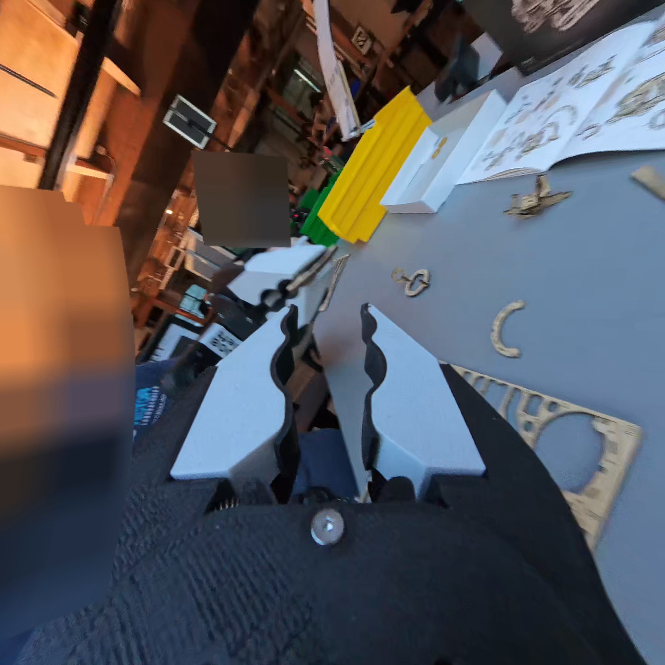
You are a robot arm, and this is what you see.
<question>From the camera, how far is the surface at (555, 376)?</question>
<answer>about 7.6 inches</answer>
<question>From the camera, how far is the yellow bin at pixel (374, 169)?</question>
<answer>about 22.6 inches</answer>
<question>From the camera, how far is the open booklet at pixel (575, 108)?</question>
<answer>about 10.8 inches</answer>
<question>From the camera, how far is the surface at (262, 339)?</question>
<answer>about 4.2 inches</answer>
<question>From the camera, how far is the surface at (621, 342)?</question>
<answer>about 6.7 inches</answer>
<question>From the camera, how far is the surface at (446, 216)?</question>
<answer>about 15.8 inches</answer>
